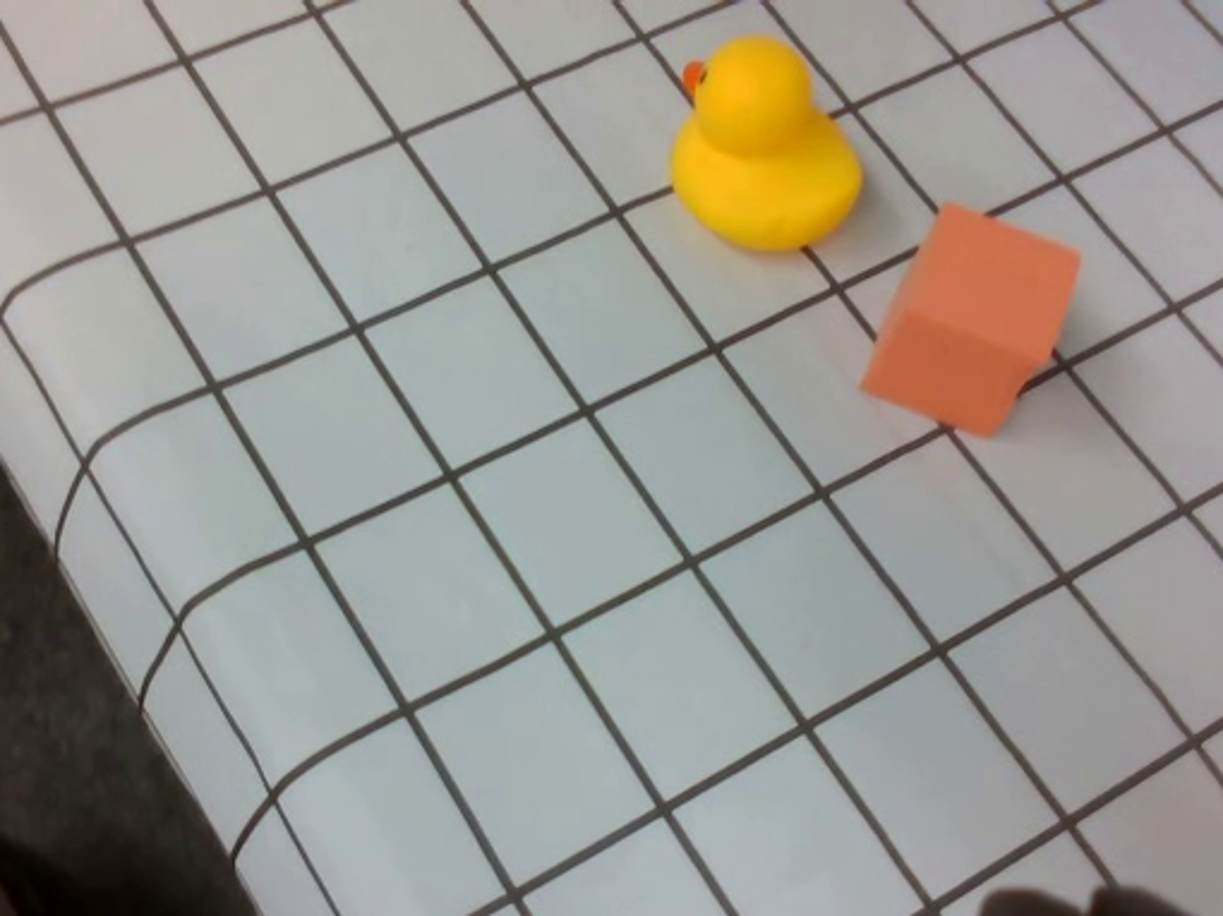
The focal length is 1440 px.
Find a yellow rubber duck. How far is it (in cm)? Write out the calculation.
Pixel: (768, 169)
Opposite edges: (704, 65), (804, 242)
Size in the image = sqrt((804 - 704)^2 + (242 - 65)^2) = 203 px
Actual size ≈ 5.3 cm
Distance from the camera = focal length * actual size / size in the image = 1440 * 5.3 / 203 = 37.6 cm
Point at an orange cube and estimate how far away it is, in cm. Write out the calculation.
Pixel: (974, 317)
Opposite edges: (935, 419), (1010, 227)
Size in the image = sqrt((1010 - 935)^2 + (419 - 227)^2) = 206 px
Actual size ≈ 5.0 cm
Distance from the camera = focal length * actual size / size in the image = 1440 * 5.0 / 206 = 35.0 cm
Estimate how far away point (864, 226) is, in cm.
40.5
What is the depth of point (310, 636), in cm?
34.6
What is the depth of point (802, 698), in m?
0.350
